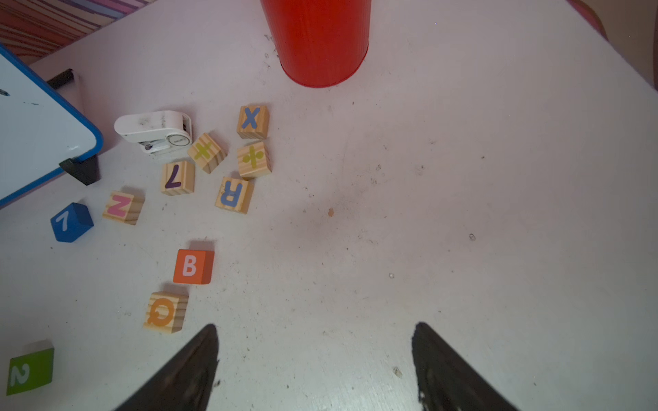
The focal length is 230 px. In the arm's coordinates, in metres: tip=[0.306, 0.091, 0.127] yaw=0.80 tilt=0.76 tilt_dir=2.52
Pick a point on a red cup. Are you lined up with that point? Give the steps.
Red cup: at (320, 30)
Going straight down, the gripper lands at: (337, 304)
Offset right in the picture ≈ -0.007 m
Offset up in the picture ≈ 0.214 m
Picture right, in the arm's axes = (cos(yaw), sin(yaw)) = (cos(0.80), sin(0.80)) = (0.697, 0.717)
Picture up, in the arm's axes = (-sin(yaw), cos(yaw)) = (-0.717, 0.697)
Move = offset right × picture right + offset up × picture up = -0.007 × (0.697, 0.717) + 0.214 × (-0.717, 0.697) = (-0.158, 0.144) m
Target = tip + move = (0.306, 0.091) + (-0.158, 0.144) = (0.148, 0.235) m
Length of the move = √((-0.158)² + 0.144²) = 0.214 m
Lined up (within 0.02 m)? 0.214 ≥ 0.02, so no
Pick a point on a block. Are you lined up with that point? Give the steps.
Block: at (72, 221)
Going straight down, the gripper lands at: (337, 304)
Offset right in the picture ≈ -0.290 m
Offset up in the picture ≈ 0.073 m
Picture right, in the arm's axes = (cos(yaw), sin(yaw)) = (cos(0.80), sin(0.80)) = (0.697, 0.717)
Picture up, in the arm's axes = (-sin(yaw), cos(yaw)) = (-0.717, 0.697)
Move = offset right × picture right + offset up × picture up = -0.290 × (0.697, 0.717) + 0.073 × (-0.717, 0.697) = (-0.254, -0.157) m
Target = tip + move = (0.306, 0.091) + (-0.254, -0.157) = (0.052, -0.066) m
Length of the move = √((-0.254)² + (-0.157)²) = 0.299 m
Lined up (within 0.02 m)? 0.299 ≥ 0.02, so no
